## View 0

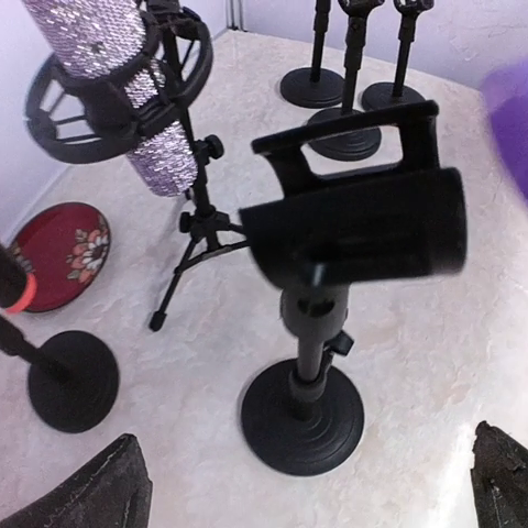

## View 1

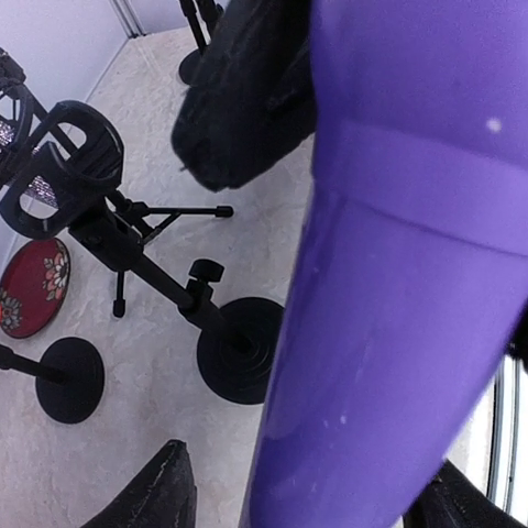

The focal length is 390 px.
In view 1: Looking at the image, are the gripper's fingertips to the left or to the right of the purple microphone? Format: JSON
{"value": "left"}

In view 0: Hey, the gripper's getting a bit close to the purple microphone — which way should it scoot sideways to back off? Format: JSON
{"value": "right"}

